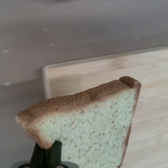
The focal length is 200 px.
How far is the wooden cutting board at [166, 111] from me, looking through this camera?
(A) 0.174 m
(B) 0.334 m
B
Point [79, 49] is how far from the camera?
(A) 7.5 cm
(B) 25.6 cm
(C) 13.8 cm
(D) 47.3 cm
B
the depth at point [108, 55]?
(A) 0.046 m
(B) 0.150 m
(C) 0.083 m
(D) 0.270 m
D
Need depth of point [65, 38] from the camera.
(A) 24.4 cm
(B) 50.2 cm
A
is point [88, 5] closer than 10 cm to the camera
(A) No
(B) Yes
A
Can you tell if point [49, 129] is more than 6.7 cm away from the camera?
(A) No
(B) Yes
B
